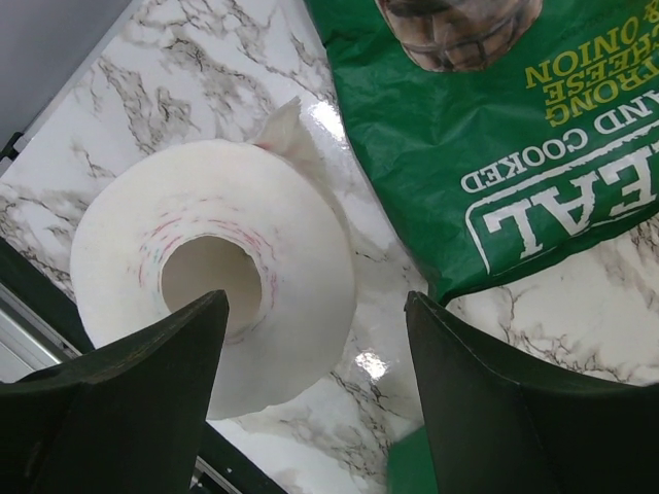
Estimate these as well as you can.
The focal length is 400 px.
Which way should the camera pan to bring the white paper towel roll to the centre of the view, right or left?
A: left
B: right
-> A
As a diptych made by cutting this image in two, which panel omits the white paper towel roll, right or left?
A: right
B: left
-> A
